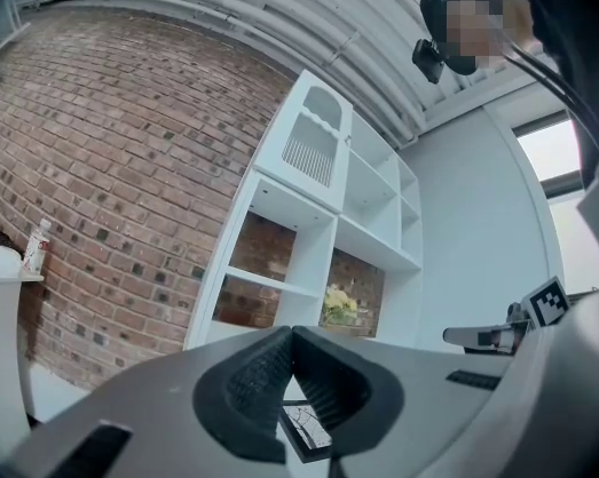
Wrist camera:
Input: How much larger is the depth of point (428, 233) than that of point (326, 248)?
1. 34.6 centimeters
2. 132.9 centimeters
3. 17.7 centimeters
4. 67.8 centimeters
Output: 4. 67.8 centimeters
Input: Guess how far point (241, 234) is from the lens.
1. 213.8 centimeters
2. 66.5 centimeters
3. 119.3 centimeters
4. 37.1 centimeters
Output: 2. 66.5 centimeters
Input: I want to know how far point (255, 248) is from the camera.
1. 134.2 centimeters
2. 260.5 centimeters
3. 69.1 centimeters
4. 35.6 centimeters
Output: 3. 69.1 centimeters
Input: What's the distance from my viewpoint to point (196, 133)?
1. 60.9 centimeters
2. 39.8 centimeters
Output: 1. 60.9 centimeters
